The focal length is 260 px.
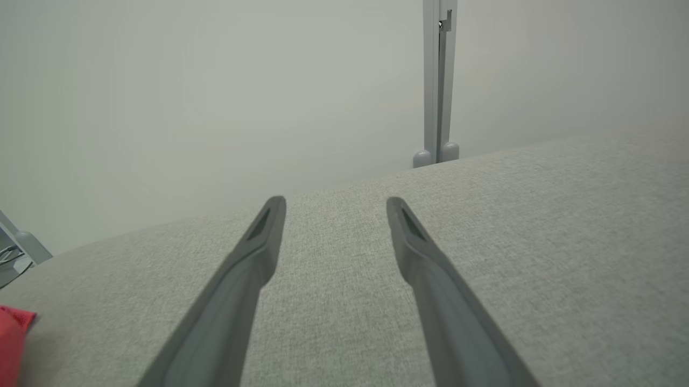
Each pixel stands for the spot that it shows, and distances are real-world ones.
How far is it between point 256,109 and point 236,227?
0.30 meters

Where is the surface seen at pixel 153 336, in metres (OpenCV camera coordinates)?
(-0.116, 0.091, 0.154)

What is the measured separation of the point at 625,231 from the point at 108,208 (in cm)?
79.6

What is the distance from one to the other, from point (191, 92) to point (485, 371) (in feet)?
1.79

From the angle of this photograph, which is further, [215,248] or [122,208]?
[122,208]

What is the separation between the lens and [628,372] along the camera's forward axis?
9.7 cm

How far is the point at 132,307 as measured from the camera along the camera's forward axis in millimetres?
177

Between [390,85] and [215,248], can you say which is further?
[390,85]

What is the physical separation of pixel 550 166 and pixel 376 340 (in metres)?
0.23

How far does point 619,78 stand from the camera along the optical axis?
543 millimetres

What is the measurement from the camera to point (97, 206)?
54.5cm

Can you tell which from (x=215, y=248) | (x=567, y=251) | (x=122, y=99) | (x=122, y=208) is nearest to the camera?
(x=567, y=251)

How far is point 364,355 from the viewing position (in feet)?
0.41

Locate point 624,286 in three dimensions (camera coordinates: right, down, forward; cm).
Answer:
(14.3, 5.2, 12.7)

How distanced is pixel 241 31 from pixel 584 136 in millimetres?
505

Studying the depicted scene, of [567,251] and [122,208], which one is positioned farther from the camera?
[122,208]

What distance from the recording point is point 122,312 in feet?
0.57

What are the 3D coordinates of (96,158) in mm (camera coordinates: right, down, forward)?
(-486, -55, 494)

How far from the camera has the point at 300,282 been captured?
0.557 ft

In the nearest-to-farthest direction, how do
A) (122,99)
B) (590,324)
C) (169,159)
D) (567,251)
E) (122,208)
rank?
(590,324)
(567,251)
(122,99)
(169,159)
(122,208)

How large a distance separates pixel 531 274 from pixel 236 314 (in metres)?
0.15

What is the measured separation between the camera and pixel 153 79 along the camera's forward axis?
43.9cm

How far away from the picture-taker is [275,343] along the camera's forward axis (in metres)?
0.14
